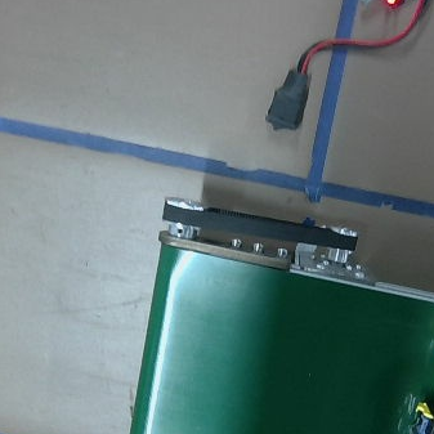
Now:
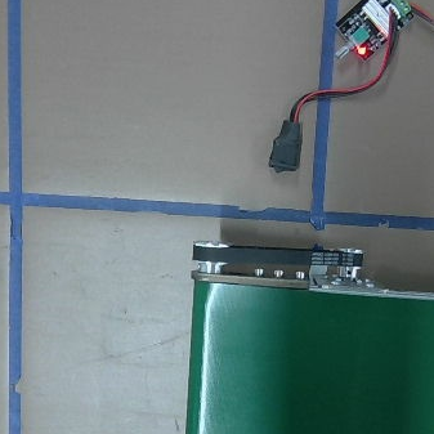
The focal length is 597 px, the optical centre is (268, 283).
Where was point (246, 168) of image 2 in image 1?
[241, 119]
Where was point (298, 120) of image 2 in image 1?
[306, 71]
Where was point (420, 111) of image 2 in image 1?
out of view
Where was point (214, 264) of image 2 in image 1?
[186, 227]
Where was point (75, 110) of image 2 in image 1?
[52, 25]
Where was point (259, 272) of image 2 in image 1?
[236, 243]
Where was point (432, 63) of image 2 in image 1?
out of view
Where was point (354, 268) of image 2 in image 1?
[346, 252]
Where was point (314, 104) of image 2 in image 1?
[328, 55]
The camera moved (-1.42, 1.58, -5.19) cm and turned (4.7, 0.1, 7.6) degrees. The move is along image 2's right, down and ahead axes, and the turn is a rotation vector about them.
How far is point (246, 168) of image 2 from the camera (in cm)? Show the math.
Same point in image 1: (241, 119)
Lens distortion: small
Without the rotation = (241, 119) rotated by (-4.7, -0.1, -7.6) degrees = (223, 175)
Disparity in x = 223 - 246 = -23 px
Pixels from centre = 223 - 268 = -45 px
Depth = (focal length * move right - pixels from centre * move ahead) / disparity = (597 * (-1.42) - (-45) * (-5.19)) / (-23) = (-847.74 - 233.55) / (-23) = -1081.29 / (-23) = 47.0 cm
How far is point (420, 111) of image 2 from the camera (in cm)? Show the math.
Same point in image 1: out of view, so can't triangulate
Depth ~ 45.9 cm
